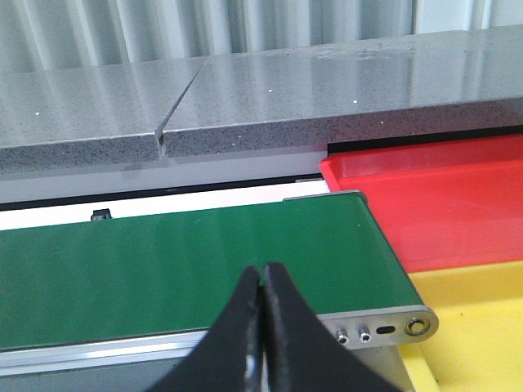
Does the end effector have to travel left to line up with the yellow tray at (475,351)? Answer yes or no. No
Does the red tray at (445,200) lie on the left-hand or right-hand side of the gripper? Right
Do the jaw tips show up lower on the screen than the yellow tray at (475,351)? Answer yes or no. No
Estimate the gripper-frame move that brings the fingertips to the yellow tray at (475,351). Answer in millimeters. Right 154 mm, down 147 mm, forward 139 mm
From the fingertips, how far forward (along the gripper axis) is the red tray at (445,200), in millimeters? 353 mm
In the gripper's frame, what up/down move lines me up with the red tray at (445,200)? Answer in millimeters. Down 115 mm
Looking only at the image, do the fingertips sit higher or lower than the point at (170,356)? Higher
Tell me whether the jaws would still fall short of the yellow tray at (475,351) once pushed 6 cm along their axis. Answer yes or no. Yes
